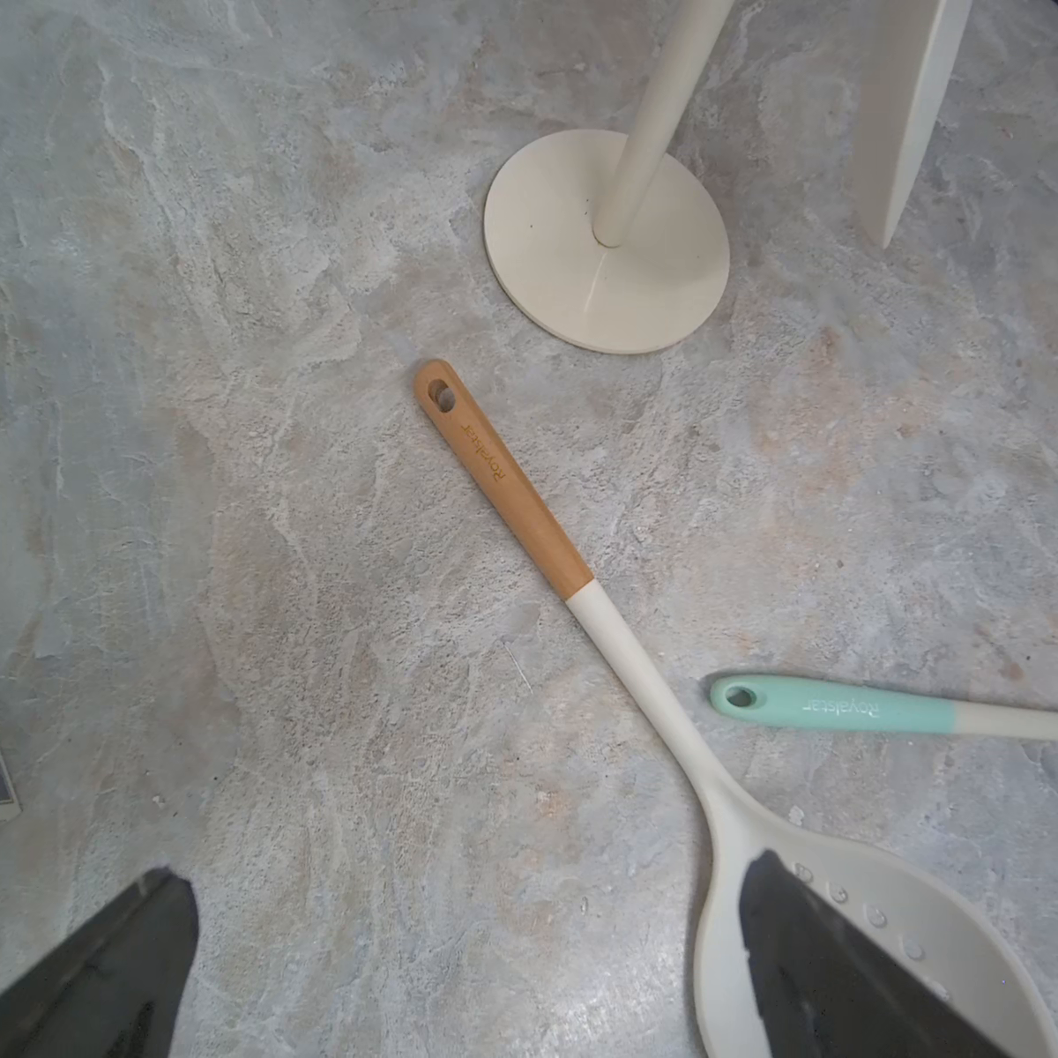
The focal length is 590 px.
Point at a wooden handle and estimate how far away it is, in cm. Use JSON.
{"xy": [439, 391], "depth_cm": 28.0}
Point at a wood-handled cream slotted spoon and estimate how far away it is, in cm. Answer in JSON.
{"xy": [897, 905], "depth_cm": 25.0}
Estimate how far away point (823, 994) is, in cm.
7.1
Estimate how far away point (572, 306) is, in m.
0.310
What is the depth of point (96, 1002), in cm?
7.0
